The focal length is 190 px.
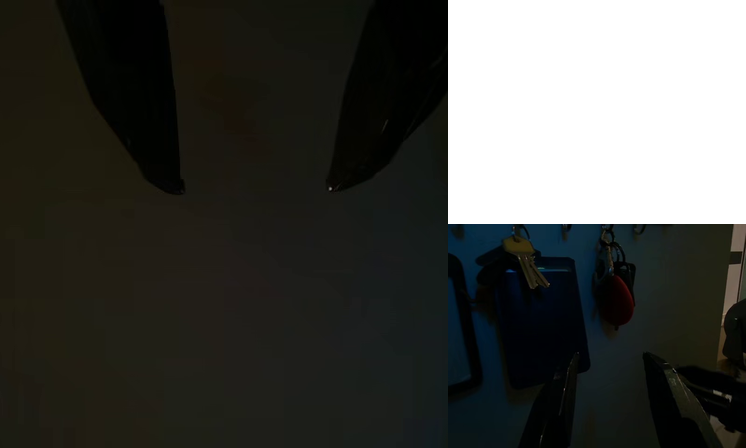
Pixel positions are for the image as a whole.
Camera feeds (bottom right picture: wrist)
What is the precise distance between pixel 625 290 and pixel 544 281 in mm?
80

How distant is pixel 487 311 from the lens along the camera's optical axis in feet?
0.479

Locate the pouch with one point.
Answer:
[540, 322]

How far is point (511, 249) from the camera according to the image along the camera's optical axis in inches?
5.15

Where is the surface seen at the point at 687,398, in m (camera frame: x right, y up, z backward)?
(0.035, -0.024, -0.073)

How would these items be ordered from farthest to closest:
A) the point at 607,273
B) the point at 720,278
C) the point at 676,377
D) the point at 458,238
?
the point at 720,278, the point at 607,273, the point at 458,238, the point at 676,377

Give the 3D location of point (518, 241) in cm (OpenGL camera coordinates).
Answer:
(-5.9, 7.0, -13.7)

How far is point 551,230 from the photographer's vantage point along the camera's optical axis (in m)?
0.162

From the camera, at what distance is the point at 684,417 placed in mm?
66

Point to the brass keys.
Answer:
(526, 264)

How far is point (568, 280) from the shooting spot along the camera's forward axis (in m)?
0.162

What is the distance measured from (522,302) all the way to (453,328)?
0.171ft

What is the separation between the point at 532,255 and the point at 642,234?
0.139 metres

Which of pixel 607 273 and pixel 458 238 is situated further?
pixel 607 273

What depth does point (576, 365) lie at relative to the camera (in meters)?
0.103

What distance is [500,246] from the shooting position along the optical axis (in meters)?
0.131

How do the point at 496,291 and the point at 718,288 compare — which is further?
the point at 718,288

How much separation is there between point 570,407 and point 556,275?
4.47 inches

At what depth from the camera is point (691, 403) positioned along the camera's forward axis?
7.1 centimetres
